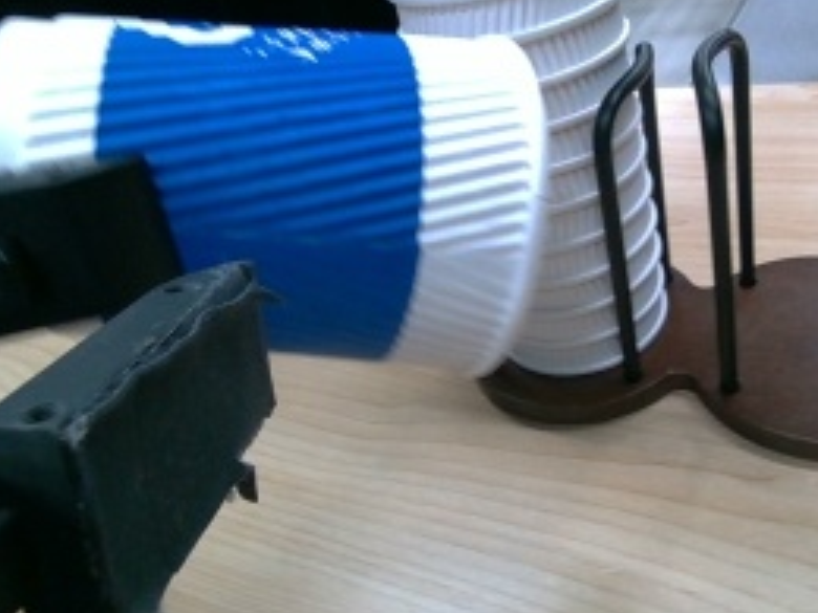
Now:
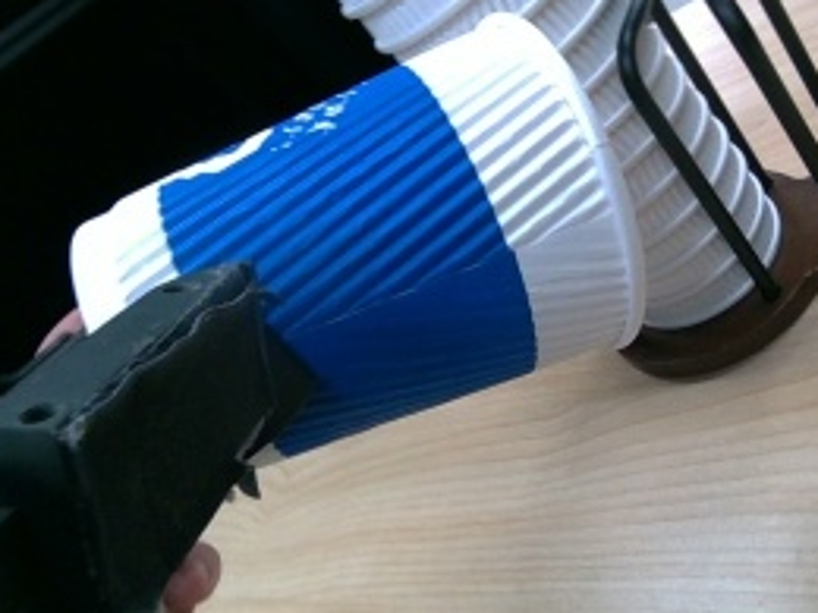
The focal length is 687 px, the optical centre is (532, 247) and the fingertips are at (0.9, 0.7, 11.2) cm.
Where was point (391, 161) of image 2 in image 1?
[350, 118]
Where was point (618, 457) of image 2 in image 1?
[432, 468]
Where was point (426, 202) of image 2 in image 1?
[365, 170]
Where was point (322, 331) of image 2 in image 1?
[214, 239]
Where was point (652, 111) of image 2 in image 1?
[607, 170]
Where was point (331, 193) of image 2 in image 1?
[283, 118]
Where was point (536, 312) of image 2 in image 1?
[414, 312]
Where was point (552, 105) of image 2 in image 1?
[513, 142]
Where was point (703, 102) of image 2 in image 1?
[648, 181]
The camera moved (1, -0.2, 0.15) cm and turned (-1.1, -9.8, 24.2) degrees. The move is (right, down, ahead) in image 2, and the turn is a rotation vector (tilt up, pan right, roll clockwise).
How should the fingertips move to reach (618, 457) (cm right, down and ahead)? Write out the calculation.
In image 1: (432, 468)
Lens distortion: small
Without the rotation = (432, 468) rotated by (1.1, 9.8, -24.2) degrees = (643, 451)
Parallax in x = 643 − 618 = 25 px
Pixels from centre = 643 − 532 = 111 px
Depth = (focal length × move right − pixels from centre × move ahead) / parallax = (687 × 1 − 111 × 0.15) / 25 = (687 − 16.65) / 25 = 670.35 / 25 = 26.8 cm
Right of the camera = (x − centre x) × depth / focal length = (618 − 532) × 26.8 / 687 = 3.4 cm
Down from the camera = (y − centre y) × depth / focal length = (457 − 247) × 26.8 / 687 = 8.2 cm
Offset = (right, down, depth) − fingertips = (3.4, 8.2, 26.8) − (0.9, 0.7, 11.2) = (2.5, 7.5, 15.6) cm
Between the fingers? no
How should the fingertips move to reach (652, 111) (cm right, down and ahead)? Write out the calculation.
In image 1: (607, 170)
Lens distortion: small
Without the rotation = (607, 170) rotated by (1.1, 9.8, -24.2) degrees = (683, 105)
Parallax in x = 683 − 652 = 31 px
Pixels from centre = 683 − 532 = 151 px
Depth = (focal length × move right − pixels from centre × move ahead) / parallax = (687 × 1 − 151 × 0.15) / 31 = (687 − 22.65) / 31 = 664.35 / 31 = 21.4 cm
Right of the camera = (x − centre x) × depth / focal length = (652 − 532) × 21.4 / 687 = 3.7 cm
Down from the camera = (y − centre y) × depth / focal length = (111 − 247) × 21.4 / 687 = -4.2 cm
Offset = (right, down, depth) − fingertips = (3.7, -4.2, 21.4) − (0.9, 0.7, 11.2) = (2.8, -4.9, 10.2) cm
Between the fingers? no
